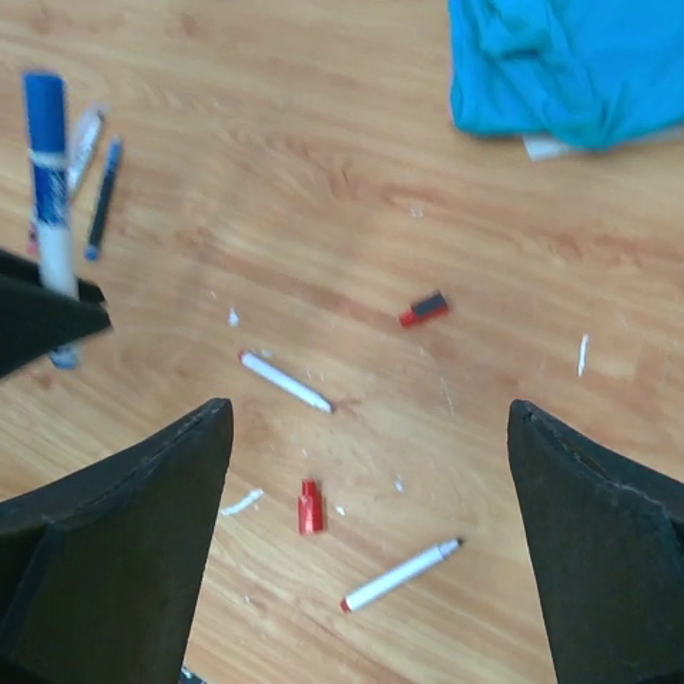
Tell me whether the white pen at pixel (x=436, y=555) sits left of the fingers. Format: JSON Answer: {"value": false}
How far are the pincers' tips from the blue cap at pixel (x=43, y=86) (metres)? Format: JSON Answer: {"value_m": 0.192}
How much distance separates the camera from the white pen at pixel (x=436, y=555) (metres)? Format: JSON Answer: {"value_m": 0.337}
